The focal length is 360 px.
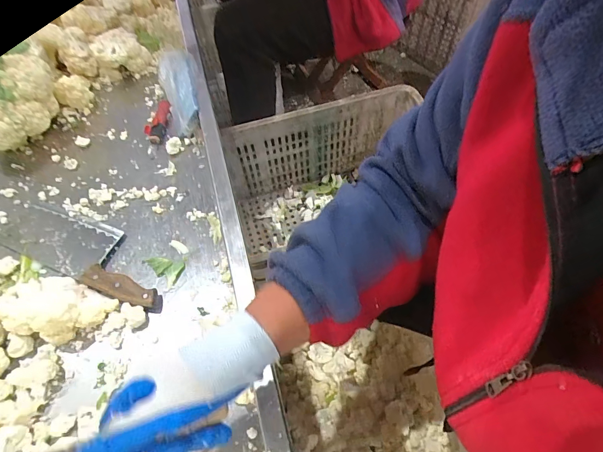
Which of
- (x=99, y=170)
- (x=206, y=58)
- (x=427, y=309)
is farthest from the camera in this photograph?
(x=206, y=58)

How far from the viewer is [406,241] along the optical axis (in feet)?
1.05

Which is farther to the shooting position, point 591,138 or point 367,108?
point 367,108

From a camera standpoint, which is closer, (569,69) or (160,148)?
(569,69)

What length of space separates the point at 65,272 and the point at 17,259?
0.10 meters

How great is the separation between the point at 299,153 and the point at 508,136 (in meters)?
0.82

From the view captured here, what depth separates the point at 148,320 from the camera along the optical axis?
0.51 metres

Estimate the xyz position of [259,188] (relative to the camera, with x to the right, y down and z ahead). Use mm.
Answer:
(-125, -112, 1097)

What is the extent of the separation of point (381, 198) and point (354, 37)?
726mm

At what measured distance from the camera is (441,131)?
0.967 feet

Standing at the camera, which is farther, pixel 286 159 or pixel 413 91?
pixel 286 159

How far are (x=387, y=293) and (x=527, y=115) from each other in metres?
0.19

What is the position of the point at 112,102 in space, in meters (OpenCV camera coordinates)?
(-0.411, -0.268, 0.796)

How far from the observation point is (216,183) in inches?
21.84

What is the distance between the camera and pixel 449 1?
123.4cm

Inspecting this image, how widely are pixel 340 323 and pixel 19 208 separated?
2.113 feet

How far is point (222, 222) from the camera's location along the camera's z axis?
54.4 centimetres

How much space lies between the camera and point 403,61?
1.45m

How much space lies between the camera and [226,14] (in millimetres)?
730

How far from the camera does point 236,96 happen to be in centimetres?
106.5

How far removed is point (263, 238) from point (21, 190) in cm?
55.7

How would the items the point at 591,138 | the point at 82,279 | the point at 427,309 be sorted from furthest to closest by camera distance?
the point at 82,279 → the point at 427,309 → the point at 591,138

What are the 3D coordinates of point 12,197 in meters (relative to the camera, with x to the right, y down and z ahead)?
(-0.533, -0.053, 0.674)
